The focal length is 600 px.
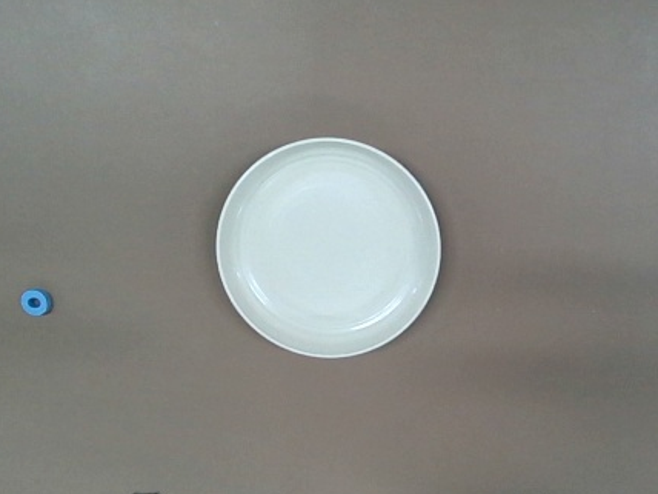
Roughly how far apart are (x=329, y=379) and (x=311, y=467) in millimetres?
101

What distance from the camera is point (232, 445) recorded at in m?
0.604

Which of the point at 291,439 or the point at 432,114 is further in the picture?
the point at 291,439

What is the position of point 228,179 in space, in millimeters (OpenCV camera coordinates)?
(-89, -60, 551)

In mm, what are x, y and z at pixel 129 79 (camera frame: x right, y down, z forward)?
(-170, -143, 540)

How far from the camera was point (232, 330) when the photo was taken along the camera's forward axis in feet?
1.901

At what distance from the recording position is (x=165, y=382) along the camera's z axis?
0.596 metres

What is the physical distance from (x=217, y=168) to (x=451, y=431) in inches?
13.42

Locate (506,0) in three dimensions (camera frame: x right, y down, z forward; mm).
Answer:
(149, -206, 504)

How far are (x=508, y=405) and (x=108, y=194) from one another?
1.409 feet

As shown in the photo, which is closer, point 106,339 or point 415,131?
point 415,131

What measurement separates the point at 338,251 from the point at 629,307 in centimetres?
28.3

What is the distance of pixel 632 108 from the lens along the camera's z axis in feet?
1.677

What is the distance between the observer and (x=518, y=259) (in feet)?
1.786

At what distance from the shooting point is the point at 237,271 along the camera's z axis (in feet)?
1.816

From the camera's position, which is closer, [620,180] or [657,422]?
[620,180]

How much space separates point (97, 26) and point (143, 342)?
0.929 feet

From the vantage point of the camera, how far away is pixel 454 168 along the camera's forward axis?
53.4cm

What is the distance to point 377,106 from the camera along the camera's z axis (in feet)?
1.734

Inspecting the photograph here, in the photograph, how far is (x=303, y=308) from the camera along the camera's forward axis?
56.5 cm

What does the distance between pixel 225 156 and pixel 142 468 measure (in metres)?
0.333
